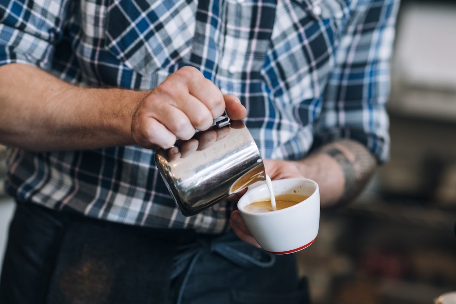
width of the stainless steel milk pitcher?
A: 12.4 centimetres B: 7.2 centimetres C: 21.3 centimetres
B
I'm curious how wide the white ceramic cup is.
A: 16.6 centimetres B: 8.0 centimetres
B
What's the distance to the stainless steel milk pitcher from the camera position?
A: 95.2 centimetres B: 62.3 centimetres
B
